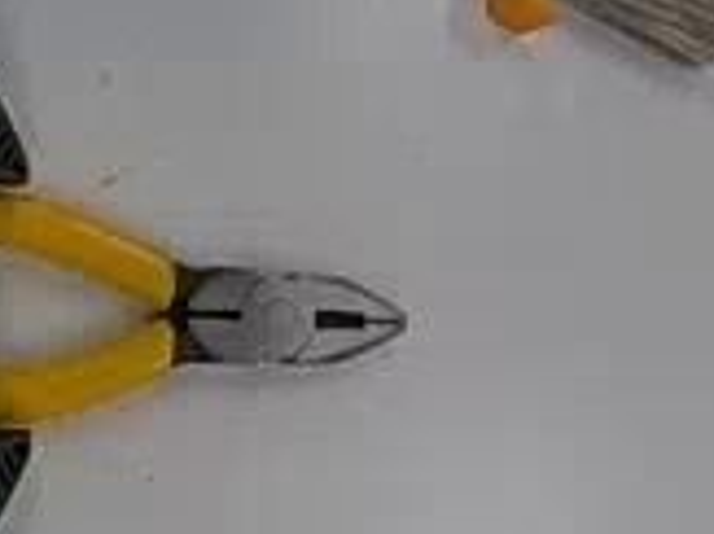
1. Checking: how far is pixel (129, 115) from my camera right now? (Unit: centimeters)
21.1cm
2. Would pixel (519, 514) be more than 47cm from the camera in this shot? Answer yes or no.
no
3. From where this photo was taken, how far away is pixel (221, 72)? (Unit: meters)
0.224m
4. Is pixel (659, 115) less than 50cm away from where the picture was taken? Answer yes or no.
yes
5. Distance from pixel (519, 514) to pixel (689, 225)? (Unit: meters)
0.110m
